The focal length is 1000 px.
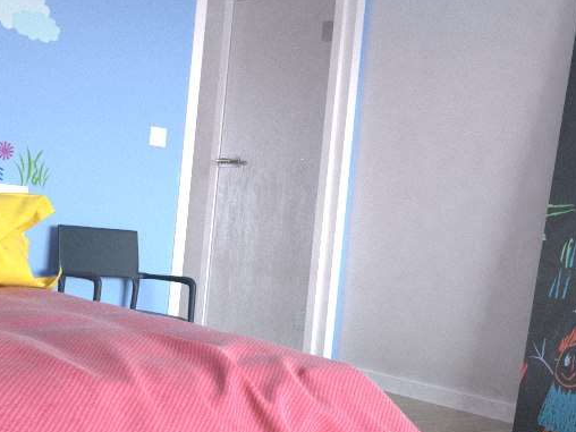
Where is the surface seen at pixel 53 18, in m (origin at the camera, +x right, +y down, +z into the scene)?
(-0.94, -0.79, 4.04)

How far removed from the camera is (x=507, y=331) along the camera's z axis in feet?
14.3

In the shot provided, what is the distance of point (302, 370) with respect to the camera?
2.23 m

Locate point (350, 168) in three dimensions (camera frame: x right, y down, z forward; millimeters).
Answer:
(322, -243, 5164)

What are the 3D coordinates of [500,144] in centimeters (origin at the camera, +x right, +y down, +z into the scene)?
(94, -32, 449)

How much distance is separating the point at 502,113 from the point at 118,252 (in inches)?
70.7

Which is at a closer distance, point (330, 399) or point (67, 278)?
point (330, 399)

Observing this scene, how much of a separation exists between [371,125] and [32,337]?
319cm

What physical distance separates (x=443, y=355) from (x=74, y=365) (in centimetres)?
298

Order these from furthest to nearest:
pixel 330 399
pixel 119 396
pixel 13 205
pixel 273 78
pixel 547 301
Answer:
pixel 273 78, pixel 547 301, pixel 13 205, pixel 330 399, pixel 119 396

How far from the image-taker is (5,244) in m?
3.19

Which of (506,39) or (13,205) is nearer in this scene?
(13,205)

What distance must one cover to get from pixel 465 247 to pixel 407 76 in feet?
3.04

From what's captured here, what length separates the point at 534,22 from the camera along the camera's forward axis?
174 inches

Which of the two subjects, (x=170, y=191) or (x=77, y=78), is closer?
(x=77, y=78)

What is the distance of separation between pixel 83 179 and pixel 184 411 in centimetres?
238

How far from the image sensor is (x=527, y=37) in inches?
174

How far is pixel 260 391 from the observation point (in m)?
2.08

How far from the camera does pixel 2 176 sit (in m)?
3.92

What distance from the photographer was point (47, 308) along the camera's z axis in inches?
106

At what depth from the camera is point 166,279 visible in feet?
13.6

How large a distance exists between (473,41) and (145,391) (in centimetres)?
317

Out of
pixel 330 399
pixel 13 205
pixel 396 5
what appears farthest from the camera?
pixel 396 5
